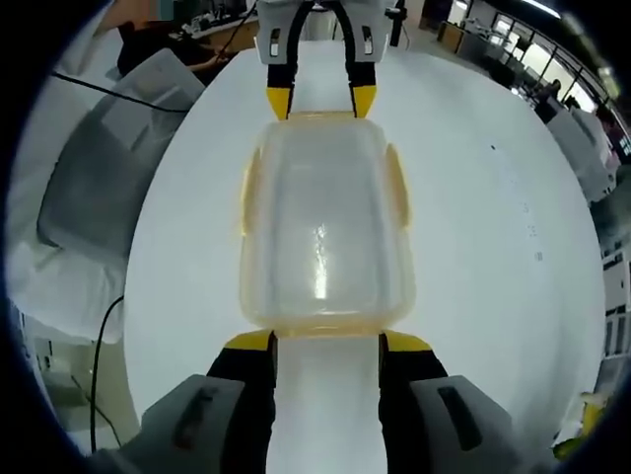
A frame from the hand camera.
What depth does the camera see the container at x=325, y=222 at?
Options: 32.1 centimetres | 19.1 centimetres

19.1 centimetres

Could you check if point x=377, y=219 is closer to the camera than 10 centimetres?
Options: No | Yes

No

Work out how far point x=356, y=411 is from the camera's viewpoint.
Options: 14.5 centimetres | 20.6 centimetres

14.5 centimetres

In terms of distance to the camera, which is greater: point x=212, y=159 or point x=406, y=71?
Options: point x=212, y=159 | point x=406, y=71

point x=406, y=71

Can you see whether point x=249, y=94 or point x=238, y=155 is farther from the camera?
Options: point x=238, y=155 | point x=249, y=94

point x=249, y=94

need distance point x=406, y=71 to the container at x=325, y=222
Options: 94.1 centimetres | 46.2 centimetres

46.2 centimetres

